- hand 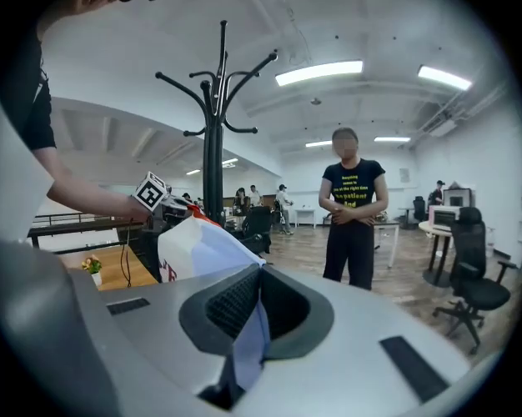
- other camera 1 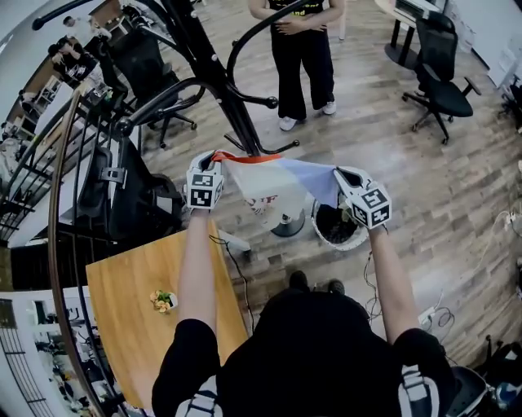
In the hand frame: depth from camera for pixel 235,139 2.42 meters.
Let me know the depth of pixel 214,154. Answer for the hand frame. 0.29 meters.
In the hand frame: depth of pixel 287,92 2.01 meters.
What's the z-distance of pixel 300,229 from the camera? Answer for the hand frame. 4.52 meters.
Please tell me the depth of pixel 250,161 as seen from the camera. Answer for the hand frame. 3.03 meters.
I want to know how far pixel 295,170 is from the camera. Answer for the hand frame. 4.88 meters.
